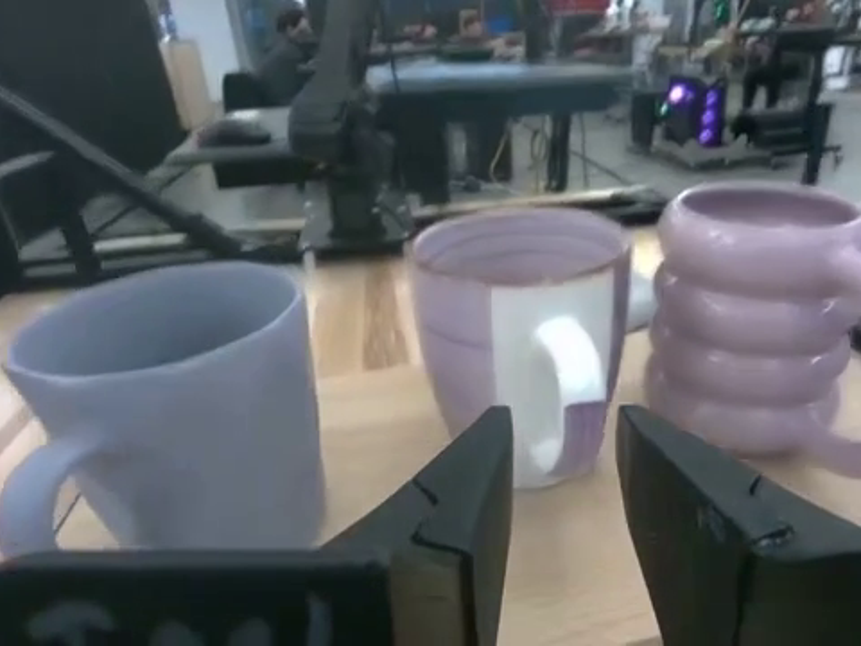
(1) Left or right of the gripper: the smooth mug at [160, 370]?
Solution: left
(2) What lateral offset do the fingertips have to make up to be aligned with the cup at [512, 323] in meters? Round it.
Solution: left 0.01 meters
(3) How far forward, along the gripper's axis, is the smooth mug at [160, 370] from the tips of the jaws in meters? Round it.
Solution: approx. 0.05 meters
(4) Tell me the distance between the camera and the cup at [512, 323]. Give it in meters. Round it.
Solution: approx. 0.19 meters
